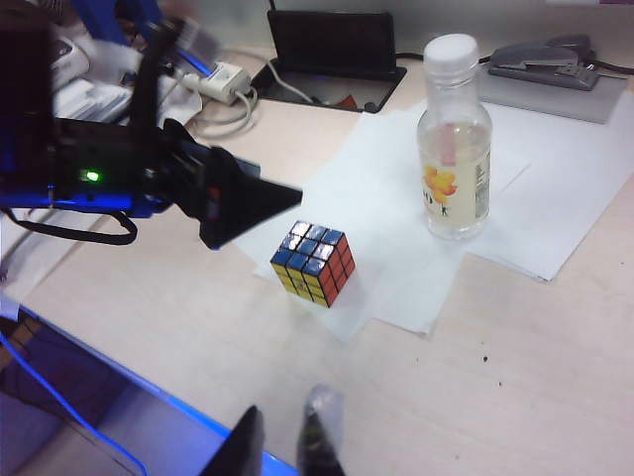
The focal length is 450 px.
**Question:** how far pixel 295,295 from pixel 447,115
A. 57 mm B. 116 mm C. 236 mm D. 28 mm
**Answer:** C

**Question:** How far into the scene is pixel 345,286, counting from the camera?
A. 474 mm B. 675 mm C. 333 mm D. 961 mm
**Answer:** A

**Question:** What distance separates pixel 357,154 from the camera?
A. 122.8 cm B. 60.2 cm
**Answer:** B

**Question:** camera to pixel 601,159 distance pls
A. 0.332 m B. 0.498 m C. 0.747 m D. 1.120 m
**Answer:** B

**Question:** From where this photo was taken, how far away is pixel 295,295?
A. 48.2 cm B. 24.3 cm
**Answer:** A

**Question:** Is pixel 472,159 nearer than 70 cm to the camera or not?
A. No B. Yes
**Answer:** B

